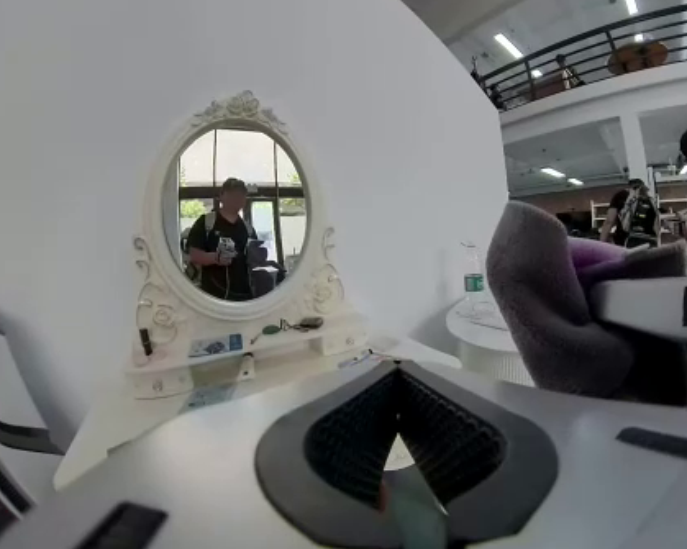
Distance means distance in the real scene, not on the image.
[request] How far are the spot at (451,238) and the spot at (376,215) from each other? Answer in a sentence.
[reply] The vector from the spot at (451,238) to the spot at (376,215) has a length of 491mm.
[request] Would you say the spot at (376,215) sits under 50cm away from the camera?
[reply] no
